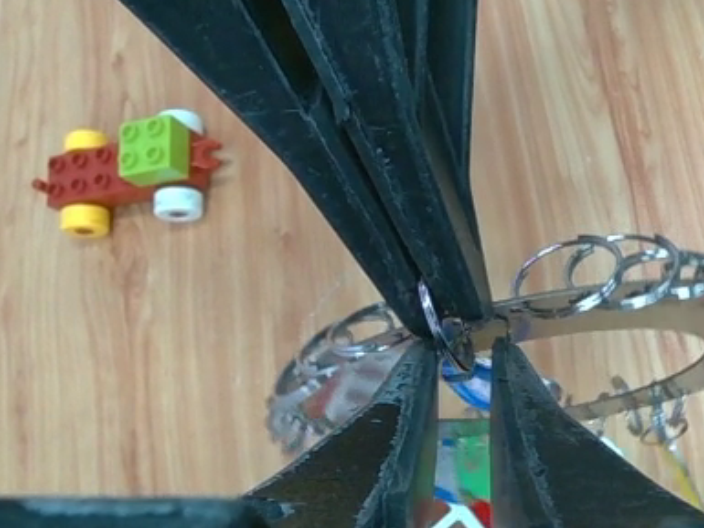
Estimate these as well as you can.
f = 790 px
Does the point at 209,371 fall at a range of less than 60 cm from the camera? Answer: Yes.
what depth is the point at 178,97 at
Give it in centimetres. A rough figure will do. Digits only. Answer: 52
What's nearer the camera in this picture, the point at 384,214 or the point at 653,227? Answer: point at 384,214
At what distance from the camera does the point at 278,309 appear? Give it in centimetres. A rough figure will do. Digits only. Answer: 45
